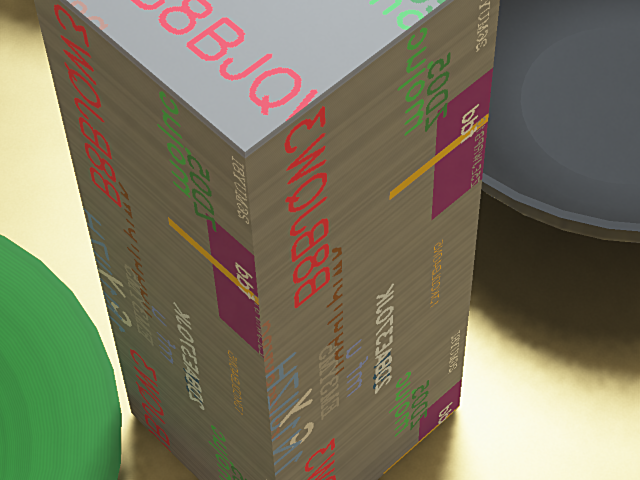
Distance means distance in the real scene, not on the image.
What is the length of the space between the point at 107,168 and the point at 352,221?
0.210 ft

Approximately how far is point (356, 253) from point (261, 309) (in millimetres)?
33

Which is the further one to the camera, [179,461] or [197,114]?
[179,461]

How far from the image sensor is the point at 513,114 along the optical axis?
617mm

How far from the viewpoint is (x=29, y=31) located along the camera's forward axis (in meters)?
0.650

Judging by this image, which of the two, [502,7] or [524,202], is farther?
[502,7]

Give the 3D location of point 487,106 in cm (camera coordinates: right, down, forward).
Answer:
(4.2, -3.3, 42.5)

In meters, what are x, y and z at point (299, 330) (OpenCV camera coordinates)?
(-0.005, 0.023, 0.426)

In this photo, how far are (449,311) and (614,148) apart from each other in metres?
0.143

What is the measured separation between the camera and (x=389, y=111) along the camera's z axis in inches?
15.26

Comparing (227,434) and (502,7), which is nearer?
(227,434)

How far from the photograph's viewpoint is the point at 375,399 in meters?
0.495

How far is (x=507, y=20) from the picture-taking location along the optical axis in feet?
2.088

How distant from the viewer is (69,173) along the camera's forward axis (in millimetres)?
612

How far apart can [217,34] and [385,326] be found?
0.123 metres

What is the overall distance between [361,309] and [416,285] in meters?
0.024

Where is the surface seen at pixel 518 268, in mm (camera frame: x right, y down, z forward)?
(68, 10, 585)

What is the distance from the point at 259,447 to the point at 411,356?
0.180ft

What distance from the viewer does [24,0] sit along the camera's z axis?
0.659m

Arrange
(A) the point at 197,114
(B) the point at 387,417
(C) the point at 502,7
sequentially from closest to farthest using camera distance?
1. (A) the point at 197,114
2. (B) the point at 387,417
3. (C) the point at 502,7

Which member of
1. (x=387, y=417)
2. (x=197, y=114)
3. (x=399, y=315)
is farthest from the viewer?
(x=387, y=417)

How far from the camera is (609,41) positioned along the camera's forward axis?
636mm

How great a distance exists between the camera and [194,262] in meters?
0.417
